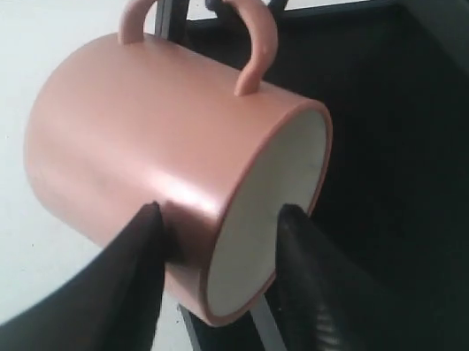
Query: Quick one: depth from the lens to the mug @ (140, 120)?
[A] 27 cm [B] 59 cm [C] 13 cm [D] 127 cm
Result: C
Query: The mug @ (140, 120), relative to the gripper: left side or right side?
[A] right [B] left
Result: B
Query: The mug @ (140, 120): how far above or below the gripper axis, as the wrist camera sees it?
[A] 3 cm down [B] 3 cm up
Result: B
